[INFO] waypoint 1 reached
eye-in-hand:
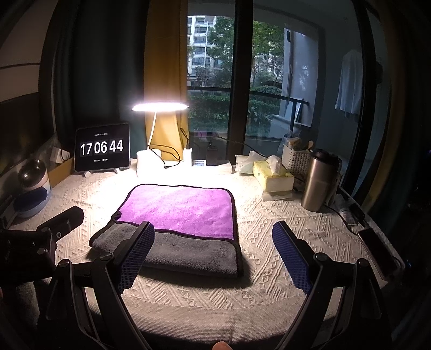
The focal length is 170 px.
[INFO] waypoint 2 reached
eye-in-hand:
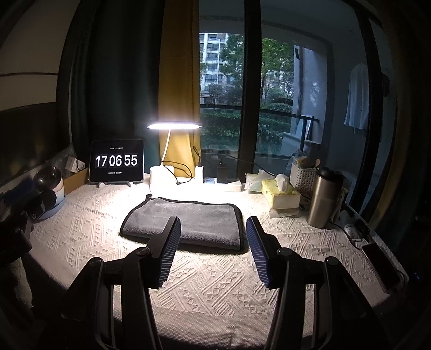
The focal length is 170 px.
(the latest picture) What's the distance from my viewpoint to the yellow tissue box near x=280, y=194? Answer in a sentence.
The depth is 453 millimeters.

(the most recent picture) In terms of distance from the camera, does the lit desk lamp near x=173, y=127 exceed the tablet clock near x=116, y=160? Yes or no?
no

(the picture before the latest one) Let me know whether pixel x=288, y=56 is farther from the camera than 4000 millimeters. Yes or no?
no

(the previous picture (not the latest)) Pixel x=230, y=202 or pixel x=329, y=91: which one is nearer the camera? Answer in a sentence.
The closer one is pixel x=230, y=202.

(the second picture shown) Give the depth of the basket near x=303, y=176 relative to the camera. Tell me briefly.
549 millimeters, roughly.

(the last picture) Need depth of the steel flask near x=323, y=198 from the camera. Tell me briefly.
Looks like 369 millimeters.

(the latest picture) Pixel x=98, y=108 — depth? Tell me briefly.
Roughly 583 millimeters from the viewpoint.

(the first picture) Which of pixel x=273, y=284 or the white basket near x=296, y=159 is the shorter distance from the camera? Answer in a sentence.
Pixel x=273, y=284 is closer to the camera.

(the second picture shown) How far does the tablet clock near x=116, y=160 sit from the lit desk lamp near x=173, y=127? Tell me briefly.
About 334 millimeters apart.

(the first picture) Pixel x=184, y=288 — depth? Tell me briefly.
Somewhere near 222 millimeters.

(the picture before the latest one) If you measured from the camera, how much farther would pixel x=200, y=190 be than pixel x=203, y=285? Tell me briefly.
Something like 257 millimeters.

